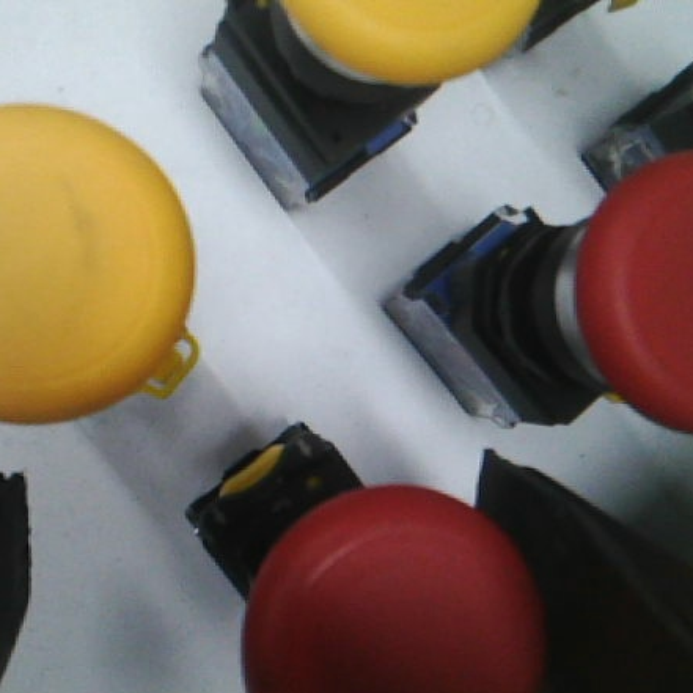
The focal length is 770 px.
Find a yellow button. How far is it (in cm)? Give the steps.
Position in the image: (27, 250)
Opposite edges: (29, 106), (29, 421)
Apparent size = 421 - 106 = 315 px
Actual size ≈ 3.7 cm
Distance = focal length × actual size / apparent size = 770 × 3.7 / 315 = 9.0 cm
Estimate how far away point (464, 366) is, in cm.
15.6
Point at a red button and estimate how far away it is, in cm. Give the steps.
Position in the image: (395, 640)
Opposite edges: (245, 620), (541, 620)
Apparent size = 541 - 245 = 296 px
Actual size ≈ 3.6 cm
Distance = focal length × actual size / apparent size = 770 × 3.6 / 296 = 9.4 cm
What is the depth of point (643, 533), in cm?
18.2
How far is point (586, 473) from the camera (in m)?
0.180
